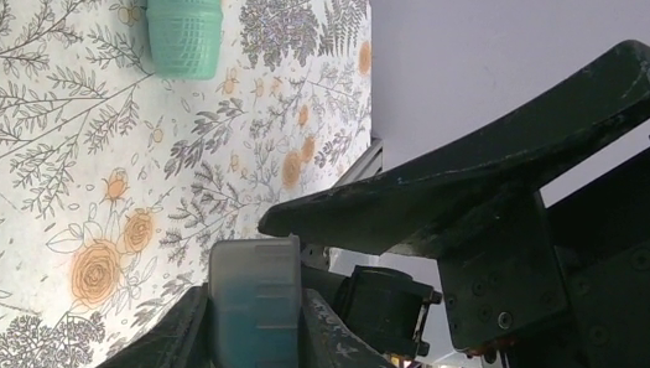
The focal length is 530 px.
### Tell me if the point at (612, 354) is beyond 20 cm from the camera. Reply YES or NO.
NO

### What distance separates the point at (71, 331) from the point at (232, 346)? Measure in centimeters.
22.2 cm

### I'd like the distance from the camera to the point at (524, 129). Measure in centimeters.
16.9 cm

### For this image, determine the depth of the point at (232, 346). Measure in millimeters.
120 mm

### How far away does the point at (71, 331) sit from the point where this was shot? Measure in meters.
0.294 m

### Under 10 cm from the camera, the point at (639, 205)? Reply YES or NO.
NO

